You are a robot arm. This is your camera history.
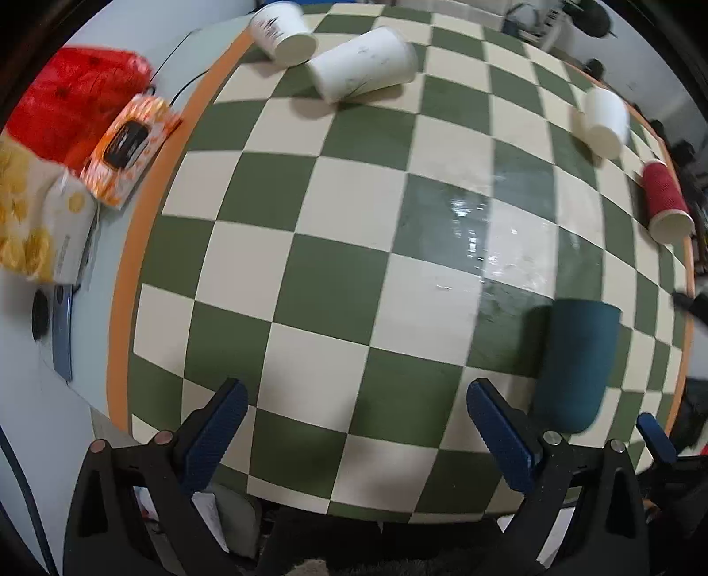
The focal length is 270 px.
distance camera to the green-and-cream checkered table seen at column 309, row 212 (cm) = 22
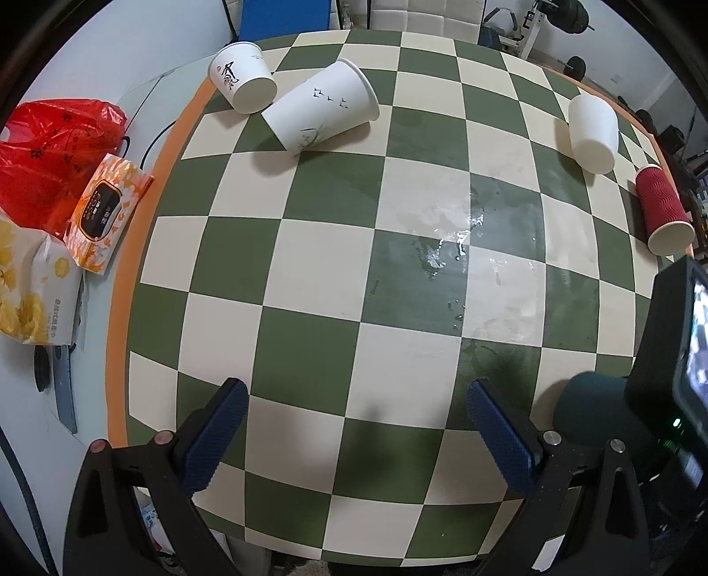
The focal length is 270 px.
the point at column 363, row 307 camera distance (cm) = 21
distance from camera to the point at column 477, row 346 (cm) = 20
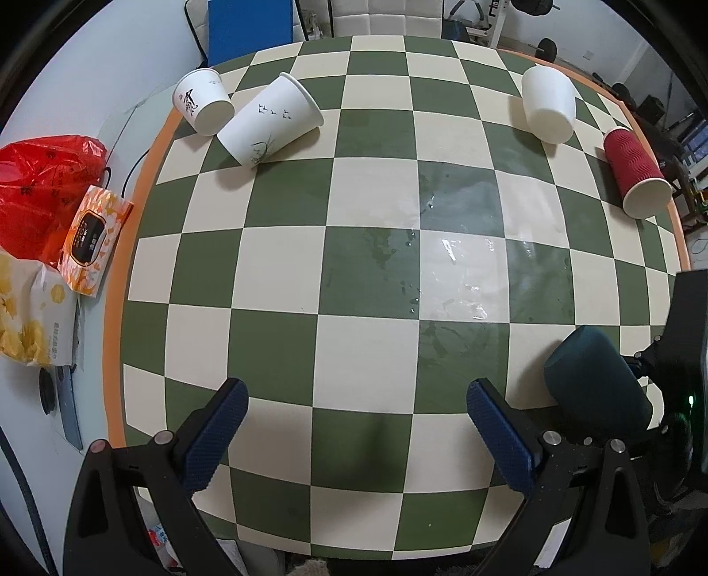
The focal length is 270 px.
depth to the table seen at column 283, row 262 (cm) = 23
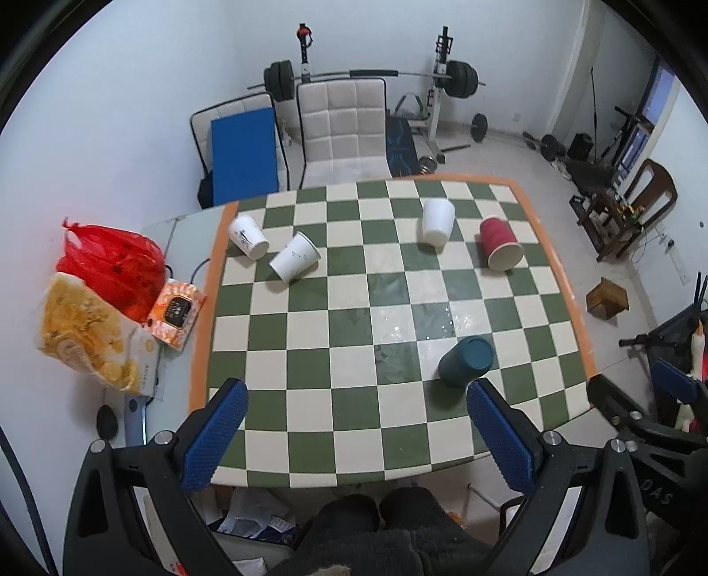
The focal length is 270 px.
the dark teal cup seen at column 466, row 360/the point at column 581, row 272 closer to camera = dark teal cup seen at column 466, row 360
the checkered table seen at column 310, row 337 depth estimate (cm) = 50
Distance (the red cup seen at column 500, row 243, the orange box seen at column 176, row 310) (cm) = 69
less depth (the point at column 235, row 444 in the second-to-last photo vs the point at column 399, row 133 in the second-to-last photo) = point at column 235, row 444 in the second-to-last photo
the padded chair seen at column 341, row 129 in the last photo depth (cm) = 110
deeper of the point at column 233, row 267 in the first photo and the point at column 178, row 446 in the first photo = point at column 233, row 267 in the first photo
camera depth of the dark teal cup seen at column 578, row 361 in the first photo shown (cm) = 15
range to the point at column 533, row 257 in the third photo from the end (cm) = 21
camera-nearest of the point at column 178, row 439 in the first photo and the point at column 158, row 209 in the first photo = point at column 178, row 439 in the first photo
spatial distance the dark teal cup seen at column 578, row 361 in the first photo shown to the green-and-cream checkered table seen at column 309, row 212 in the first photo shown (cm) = 25
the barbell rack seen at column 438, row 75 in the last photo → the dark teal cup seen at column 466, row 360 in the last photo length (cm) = 207
